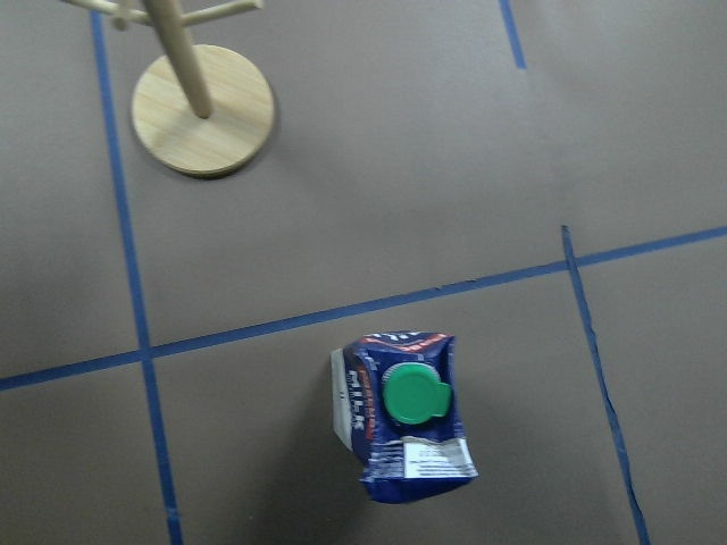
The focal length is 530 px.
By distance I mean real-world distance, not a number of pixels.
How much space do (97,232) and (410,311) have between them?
11.37 inches

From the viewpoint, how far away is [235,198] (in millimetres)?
485

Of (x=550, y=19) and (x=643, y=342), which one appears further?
(x=550, y=19)

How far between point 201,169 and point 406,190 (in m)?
0.189

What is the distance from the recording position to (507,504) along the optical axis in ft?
1.543

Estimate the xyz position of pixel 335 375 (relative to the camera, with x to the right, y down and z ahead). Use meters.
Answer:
(-0.025, 0.087, 0.460)

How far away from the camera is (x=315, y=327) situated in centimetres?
47.5

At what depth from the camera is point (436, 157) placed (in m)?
0.512

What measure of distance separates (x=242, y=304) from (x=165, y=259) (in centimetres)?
7.9

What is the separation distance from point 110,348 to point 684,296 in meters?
0.538

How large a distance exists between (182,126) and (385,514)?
389 mm

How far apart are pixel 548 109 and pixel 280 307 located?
0.331 m

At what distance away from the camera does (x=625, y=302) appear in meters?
0.511

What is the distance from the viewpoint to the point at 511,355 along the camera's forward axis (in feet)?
1.611

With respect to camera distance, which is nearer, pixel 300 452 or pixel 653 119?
pixel 300 452

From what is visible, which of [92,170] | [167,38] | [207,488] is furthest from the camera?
[92,170]

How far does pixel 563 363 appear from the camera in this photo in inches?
19.50

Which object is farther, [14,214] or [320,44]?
[320,44]

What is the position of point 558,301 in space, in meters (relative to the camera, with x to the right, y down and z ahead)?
(0.185, 0.025, 0.504)

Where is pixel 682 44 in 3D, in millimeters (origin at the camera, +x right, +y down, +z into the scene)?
(340, -247, 561)

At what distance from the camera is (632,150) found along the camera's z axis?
536mm

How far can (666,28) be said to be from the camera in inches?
22.12

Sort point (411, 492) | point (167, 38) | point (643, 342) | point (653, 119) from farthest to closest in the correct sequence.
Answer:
point (653, 119)
point (643, 342)
point (167, 38)
point (411, 492)
